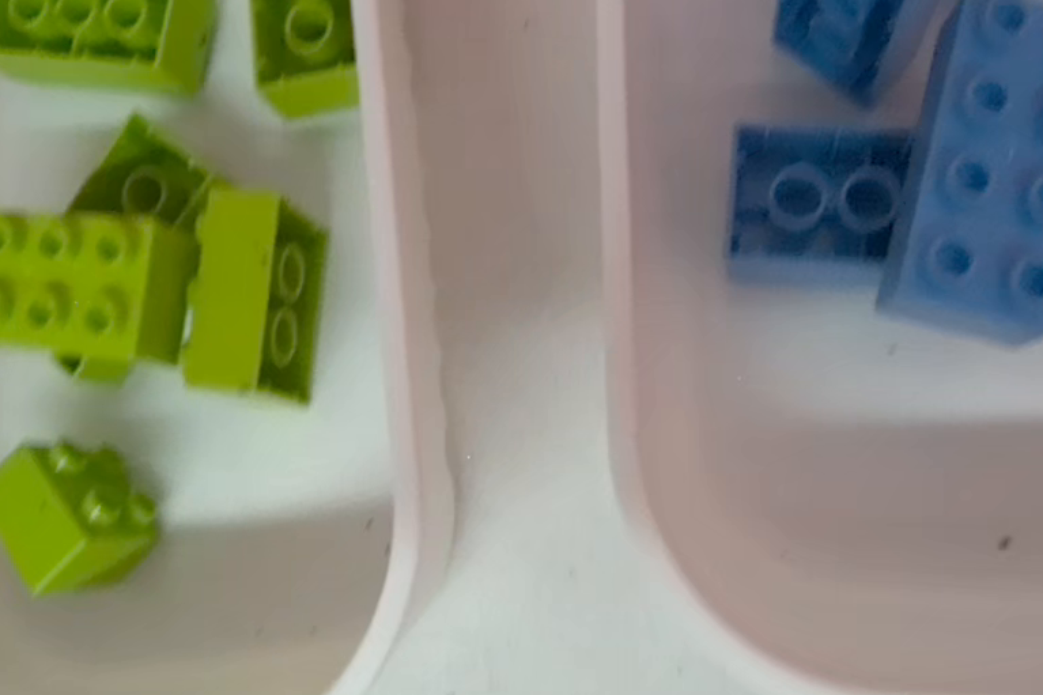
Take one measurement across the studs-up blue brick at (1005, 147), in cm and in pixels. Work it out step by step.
Actual size ~ 6.5 cm
Edge pixels: (963, 332), (1039, 2)
Size in the image = sqrt((1039 - 963)**2 + (332 - 2)**2) = 339 px
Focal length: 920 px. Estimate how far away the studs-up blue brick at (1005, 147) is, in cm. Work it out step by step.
Depth = focal length * actual size / size in the image = 920 * 6.5 / 339 = 17.6 cm
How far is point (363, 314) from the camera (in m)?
0.253
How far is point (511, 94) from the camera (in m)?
0.256
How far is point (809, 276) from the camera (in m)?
0.219
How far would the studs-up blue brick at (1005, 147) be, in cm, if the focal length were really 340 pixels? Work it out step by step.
Depth = focal length * actual size / size in the image = 340 * 6.5 / 339 = 6.5 cm
